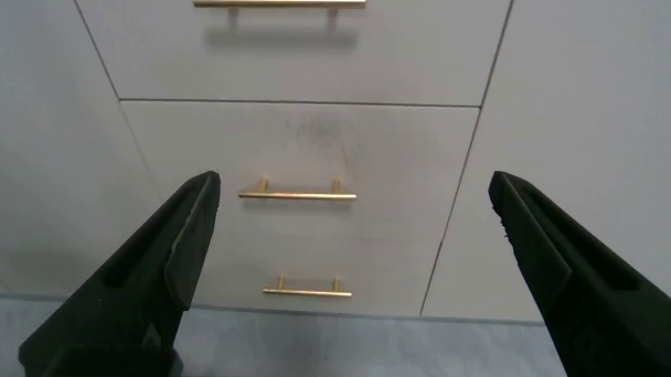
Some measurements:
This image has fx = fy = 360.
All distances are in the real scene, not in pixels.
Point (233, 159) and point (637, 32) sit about 44 cm from each other.
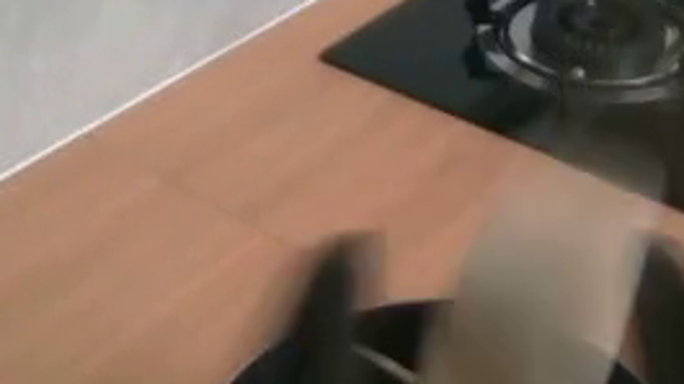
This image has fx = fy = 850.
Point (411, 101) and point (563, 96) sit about 13 cm from each other.
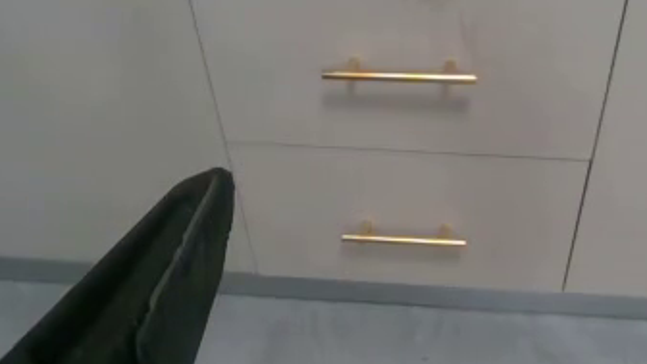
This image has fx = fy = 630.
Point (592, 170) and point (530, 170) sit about 7 cm from each other.
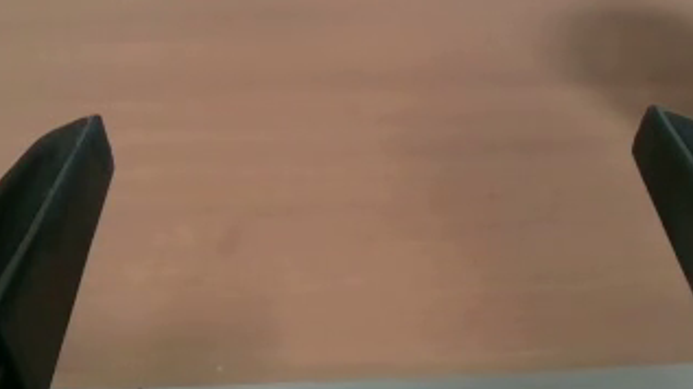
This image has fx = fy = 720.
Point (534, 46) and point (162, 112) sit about 31 cm from each other.
